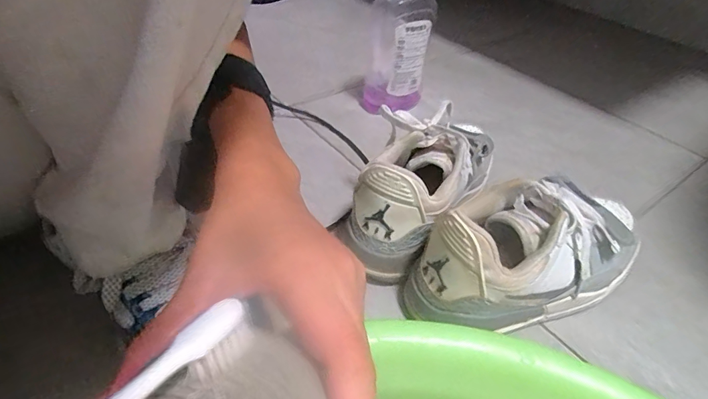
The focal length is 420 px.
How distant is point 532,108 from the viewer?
63.7cm

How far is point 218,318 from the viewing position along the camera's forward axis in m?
0.132

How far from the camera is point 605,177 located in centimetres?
51.9

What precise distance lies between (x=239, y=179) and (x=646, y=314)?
36.5 centimetres

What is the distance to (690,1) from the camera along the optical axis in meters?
0.735

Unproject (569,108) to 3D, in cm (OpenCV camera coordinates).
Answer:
(32.4, -13.6, 63.0)

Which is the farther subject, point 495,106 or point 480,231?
point 495,106

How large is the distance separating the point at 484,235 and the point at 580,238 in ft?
0.322

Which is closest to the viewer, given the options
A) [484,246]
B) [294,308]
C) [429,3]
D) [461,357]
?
[294,308]

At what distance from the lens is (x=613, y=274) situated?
1.170 feet

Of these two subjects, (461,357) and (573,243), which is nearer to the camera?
(461,357)

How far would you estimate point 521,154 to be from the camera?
1.861ft

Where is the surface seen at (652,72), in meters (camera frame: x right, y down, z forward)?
(0.554, -0.235, 0.777)

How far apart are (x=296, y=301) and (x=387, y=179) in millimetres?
182

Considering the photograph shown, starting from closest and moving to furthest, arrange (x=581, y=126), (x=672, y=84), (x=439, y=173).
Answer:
(x=439, y=173) → (x=581, y=126) → (x=672, y=84)

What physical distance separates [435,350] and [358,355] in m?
0.073

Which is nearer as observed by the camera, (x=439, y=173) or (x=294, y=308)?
(x=294, y=308)

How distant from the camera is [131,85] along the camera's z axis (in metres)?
0.142

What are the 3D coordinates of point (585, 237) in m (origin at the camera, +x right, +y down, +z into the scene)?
(0.177, 0.029, 0.320)

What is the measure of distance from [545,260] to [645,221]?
0.236m

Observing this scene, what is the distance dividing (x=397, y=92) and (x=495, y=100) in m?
0.174

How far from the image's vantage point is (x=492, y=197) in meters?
0.339

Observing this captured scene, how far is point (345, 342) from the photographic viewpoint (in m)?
0.134
